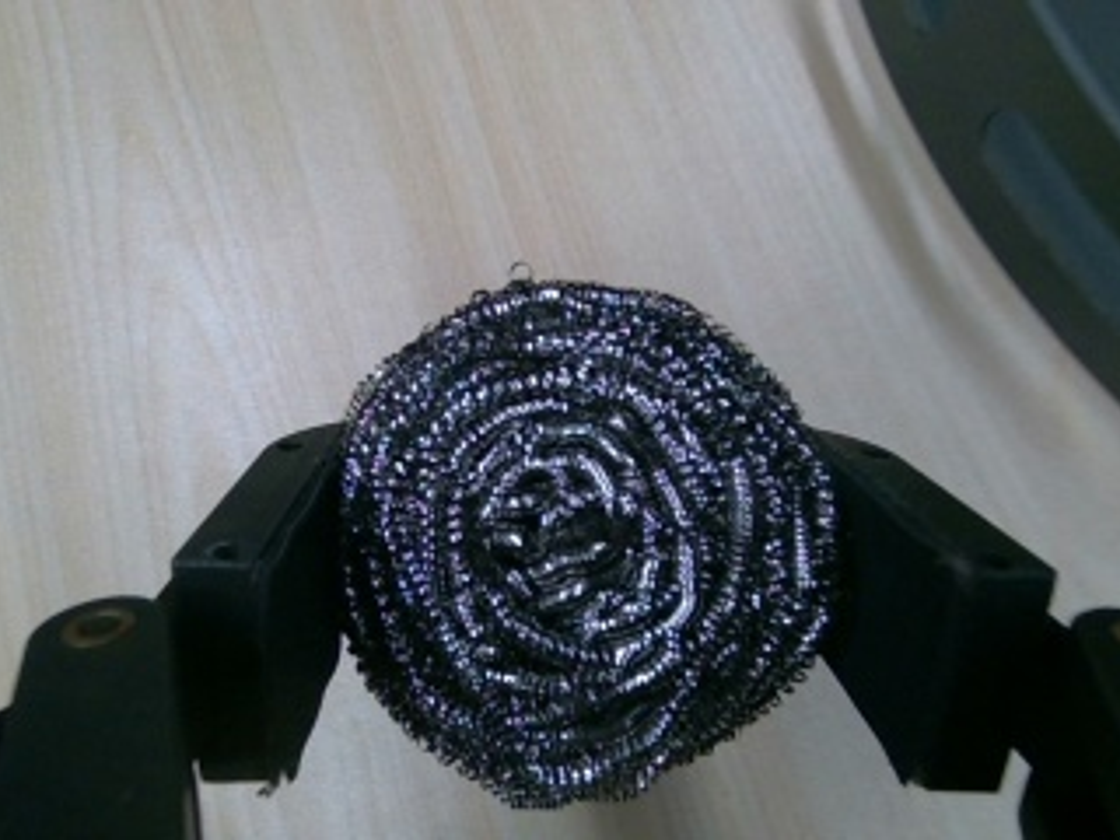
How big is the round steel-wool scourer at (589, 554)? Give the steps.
Actual size ≈ 4.8 cm
Edge pixels: (589, 285), (589, 796)
Size in the image = 796 - 285 = 511 px
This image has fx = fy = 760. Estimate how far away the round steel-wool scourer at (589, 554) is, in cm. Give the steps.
Distance from the camera = focal length × actual size / size in the image = 760 × 4.8 / 511 = 7.1 cm
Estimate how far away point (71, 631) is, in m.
0.063
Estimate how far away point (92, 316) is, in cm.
16.9
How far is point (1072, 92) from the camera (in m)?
0.121
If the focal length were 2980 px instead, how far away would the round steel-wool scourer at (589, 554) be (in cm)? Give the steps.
Distance from the camera = focal length × actual size / size in the image = 2980 × 4.8 / 511 = 28.0 cm
